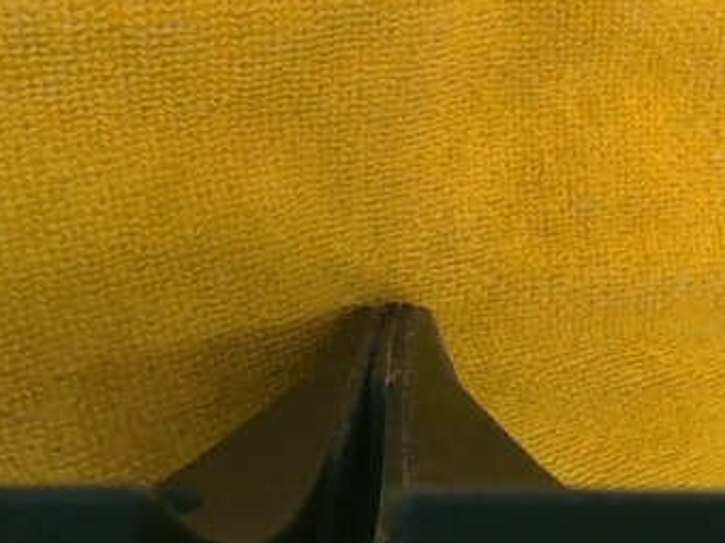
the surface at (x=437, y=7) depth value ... 13.0 cm.
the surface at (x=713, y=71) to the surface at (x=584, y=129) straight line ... 2.5 cm.
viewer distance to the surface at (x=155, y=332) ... 13.1 cm.
